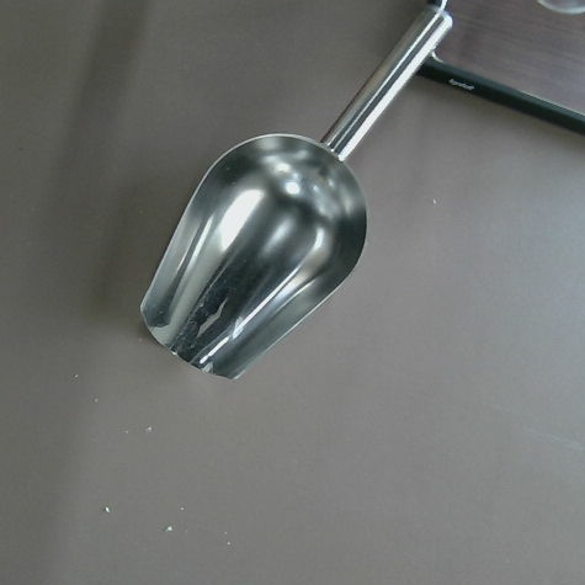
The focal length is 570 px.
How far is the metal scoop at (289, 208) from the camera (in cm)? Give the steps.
Actual size ≈ 20.9 cm
Edge pixels: (165, 346), (416, 70)
Size in the image = √((416 − 165)² + (346 − 70)²) = 373 px
Distance = focal length × actual size / size in the image = 570 × 20.9 / 373 = 31.9 cm
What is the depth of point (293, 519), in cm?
35.9
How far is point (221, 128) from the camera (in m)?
0.347
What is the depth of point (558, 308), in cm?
37.3
